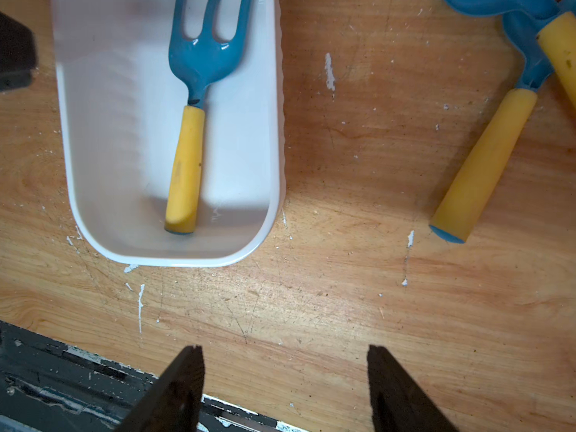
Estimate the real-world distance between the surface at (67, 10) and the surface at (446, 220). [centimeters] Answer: Roughly 31.3 centimeters
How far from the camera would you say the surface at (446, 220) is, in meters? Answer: Roughly 0.180 meters
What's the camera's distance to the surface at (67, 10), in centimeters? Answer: Roughly 19.4 centimeters
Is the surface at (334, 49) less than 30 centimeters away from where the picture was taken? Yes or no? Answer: Yes
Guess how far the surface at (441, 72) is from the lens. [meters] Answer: Roughly 0.193 meters
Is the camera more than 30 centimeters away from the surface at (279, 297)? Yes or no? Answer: No
